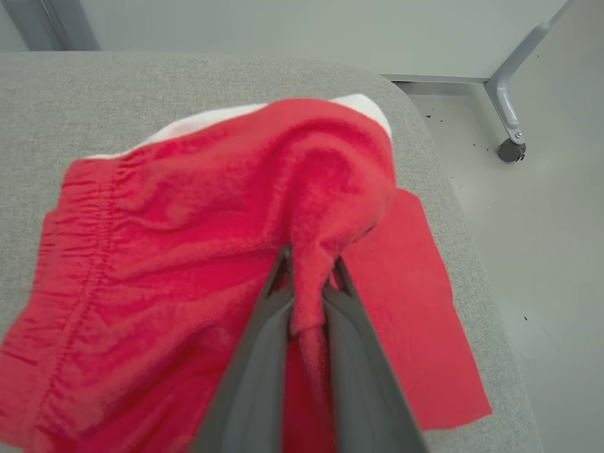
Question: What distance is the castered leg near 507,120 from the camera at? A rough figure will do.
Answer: Roughly 0.79 m from the viewpoint.

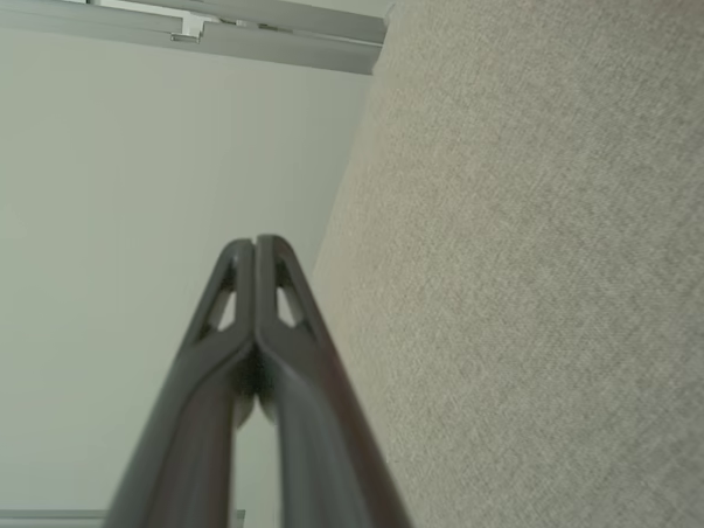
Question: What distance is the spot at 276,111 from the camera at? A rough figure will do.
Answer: Roughly 0.68 m from the viewpoint.

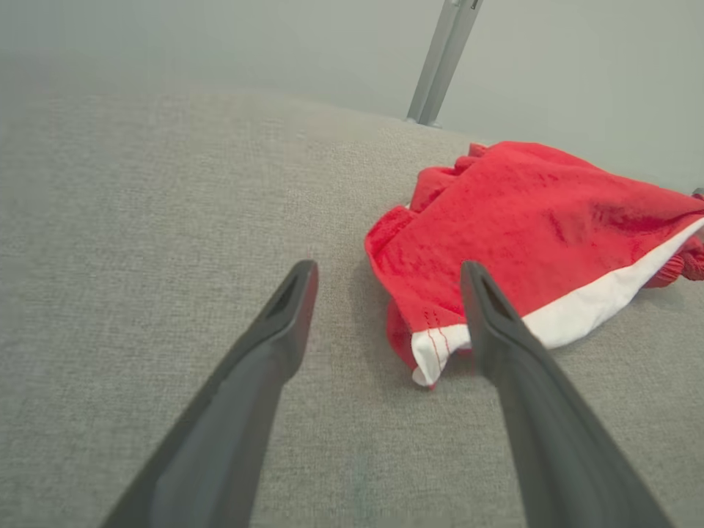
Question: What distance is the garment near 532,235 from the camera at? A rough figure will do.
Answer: Roughly 0.20 m from the viewpoint.

